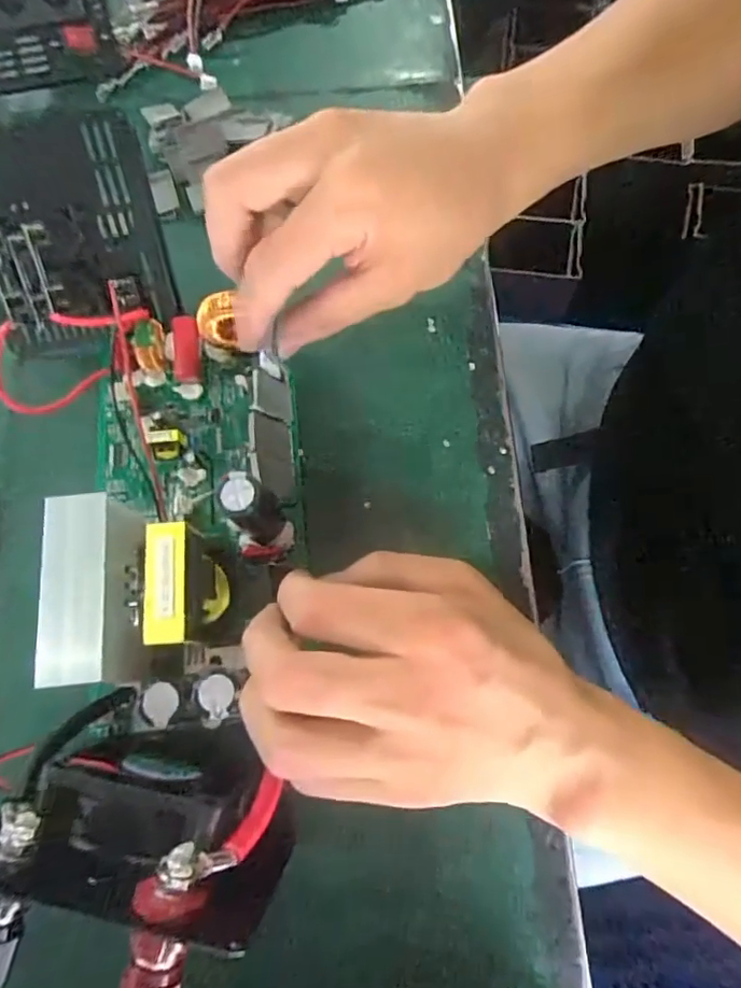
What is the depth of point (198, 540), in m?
0.227
